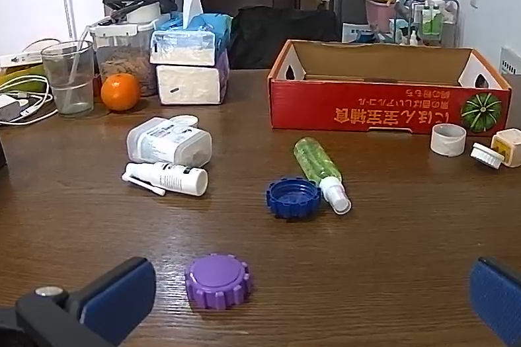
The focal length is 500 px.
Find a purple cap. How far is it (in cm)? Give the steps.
Position in the image: (218, 281)
Edge pixels: (185, 282), (252, 282)
Span in pixels = 252 - 185 = 67 px
Actual span ~ 5.3 cm
Depth = focal length * actual span / span in pixels = 500 * 5.3 / 67 = 39.6 cm
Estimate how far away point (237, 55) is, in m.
2.044
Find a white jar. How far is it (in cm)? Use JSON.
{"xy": [168, 142], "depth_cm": 53.5}
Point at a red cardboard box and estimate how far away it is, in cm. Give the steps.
Position in the image: (387, 109)
Edge pixels: (266, 83), (511, 95)
Span in pixels = sqrt((511 - 266)**2 + (95 - 83)**2) = 245 px
Actual span ~ 32.8 cm
Depth = focal length * actual span / span in pixels = 500 * 32.8 / 245 = 66.9 cm
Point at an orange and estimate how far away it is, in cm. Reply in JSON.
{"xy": [119, 92], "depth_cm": 70.8}
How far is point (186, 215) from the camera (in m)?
0.477
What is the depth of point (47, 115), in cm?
71.2
